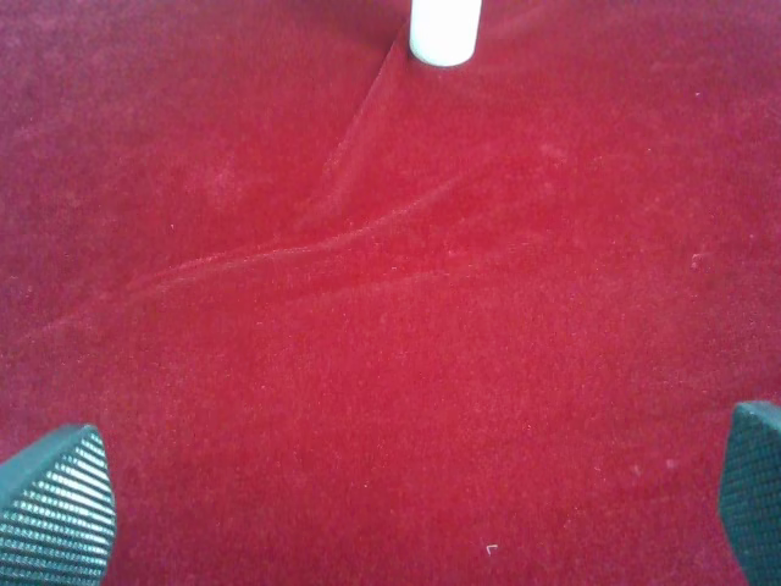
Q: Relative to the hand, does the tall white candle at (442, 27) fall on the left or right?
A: right
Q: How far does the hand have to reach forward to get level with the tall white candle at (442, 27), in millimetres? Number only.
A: 447
